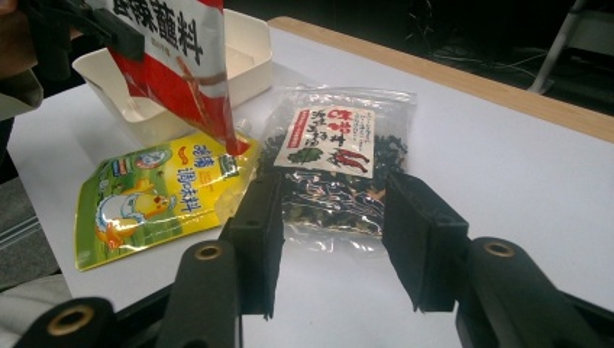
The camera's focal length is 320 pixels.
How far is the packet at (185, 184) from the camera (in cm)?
31.7
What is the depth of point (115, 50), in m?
0.246
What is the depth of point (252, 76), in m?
0.443
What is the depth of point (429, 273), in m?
0.074
